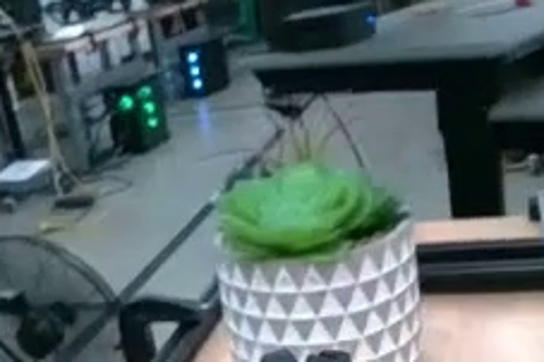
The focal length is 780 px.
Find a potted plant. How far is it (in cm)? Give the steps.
Pixel: (317, 233)
Opposite edges: (219, 280), (418, 280)
Size in pixels = 418 − 219 = 199 px
Actual size ≈ 12.5 cm
Depth = focal length × actual size / size in pixels = 780 × 12.5 / 199 = 49.0 cm
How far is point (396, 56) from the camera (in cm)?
103.7
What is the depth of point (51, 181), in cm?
387.5
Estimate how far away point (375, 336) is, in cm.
47.1
